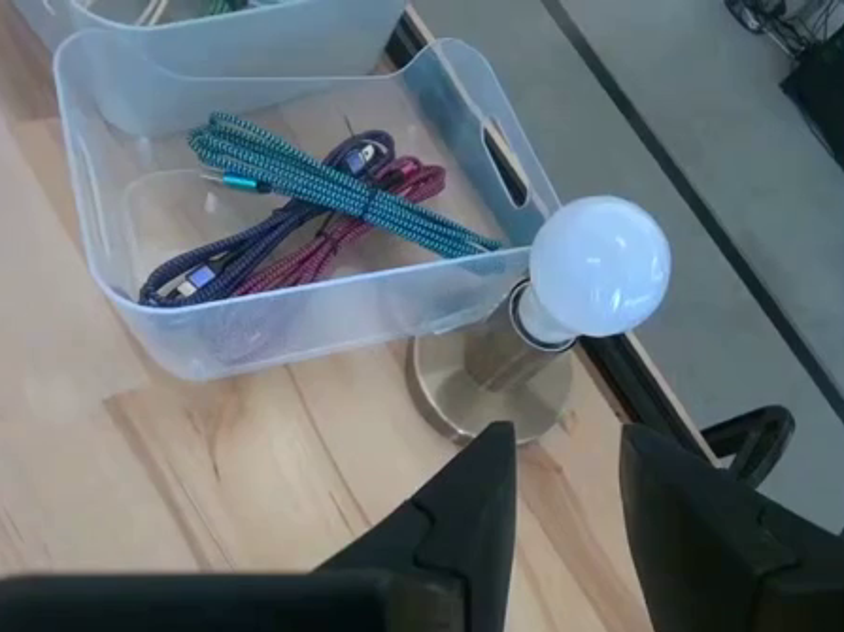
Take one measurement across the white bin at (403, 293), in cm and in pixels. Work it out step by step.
Physical size ≈ 20.1 cm
Opposite edges: (79, 218), (523, 136)
Size in pixels = √((523 - 79)² + (218 - 136)²) = 452 px
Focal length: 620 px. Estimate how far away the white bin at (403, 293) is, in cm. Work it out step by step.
Distance from the camera = focal length × physical size / size in pixels = 620 × 20.1 / 452 = 27.6 cm
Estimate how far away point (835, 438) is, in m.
1.78
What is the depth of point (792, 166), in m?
2.31
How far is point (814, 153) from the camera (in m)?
2.43
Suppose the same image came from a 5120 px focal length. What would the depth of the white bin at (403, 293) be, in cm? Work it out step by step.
Distance from the camera = focal length × physical size / size in pixels = 5120 × 20.1 / 452 = 227.7 cm
